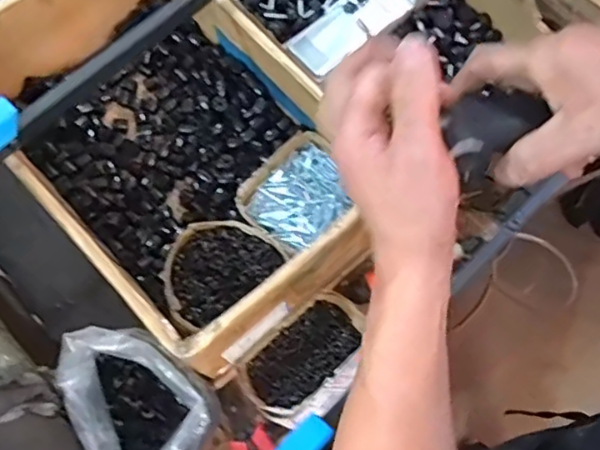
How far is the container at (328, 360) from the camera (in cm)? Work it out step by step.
Edge pixels: (258, 412), (364, 316)
Actual size ≈ 18.9 cm
Size in pixels = √((364 - 258)² + (412 - 316)²) = 143 px
Focal length ≈ 600 px
Distance from the camera = focal length · actual size / size in pixels = 600 · 18.9 / 143 = 79.3 cm
